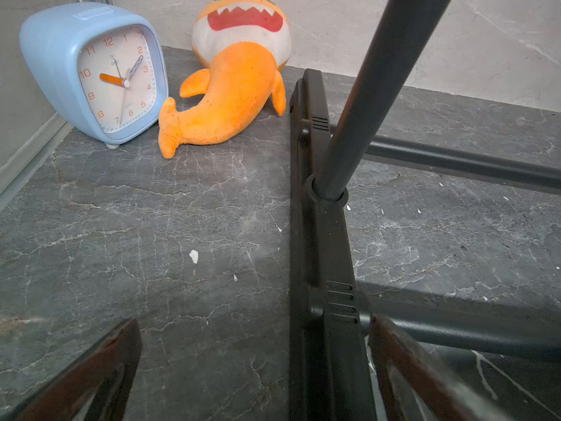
Query: I need to center on the black rack at (335,314). Shift left or right?
Result: Right
Query: distance camera the black rack at (335,314)
Result: Approximately 12.2 centimetres
